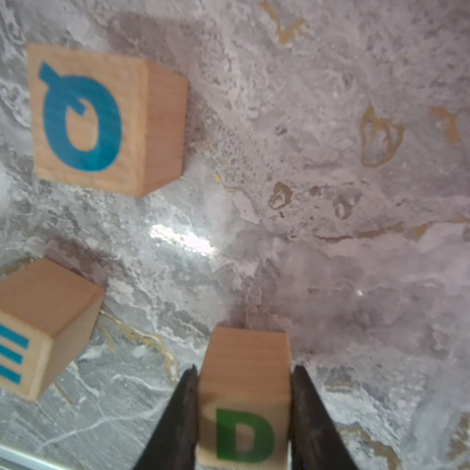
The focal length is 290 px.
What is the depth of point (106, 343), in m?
0.125
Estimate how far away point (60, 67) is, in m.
0.065
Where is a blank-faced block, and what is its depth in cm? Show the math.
Location: (243, 388)
Endpoints: (198, 396), (290, 403)
Apparent size = sqrt((290 - 198)^2 + (403 - 396)^2) = 92 px
Actual size: about 2.7 cm
Distance from the camera = focal length * actual size / apparent size = 290 * 2.7 / 92 = 8.5 cm
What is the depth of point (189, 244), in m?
0.106
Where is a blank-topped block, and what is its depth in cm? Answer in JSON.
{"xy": [31, 317], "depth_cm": 9.2}
